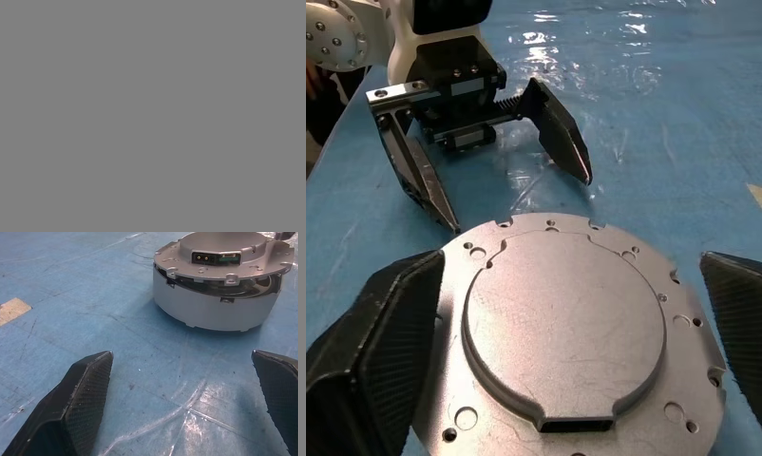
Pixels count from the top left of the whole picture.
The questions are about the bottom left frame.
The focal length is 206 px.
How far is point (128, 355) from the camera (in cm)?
12.2
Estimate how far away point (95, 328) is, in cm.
13.8
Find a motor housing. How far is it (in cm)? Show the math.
Pixel: (217, 309)
Edges: (153, 295), (291, 267)
Size in the image = √((291 - 153)² + (295 - 267)²) = 141 px
Real size ≈ 8.2 cm
Distance = focal length × real size / size in the image = 206 × 8.2 / 141 = 12.0 cm
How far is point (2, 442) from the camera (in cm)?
8.5
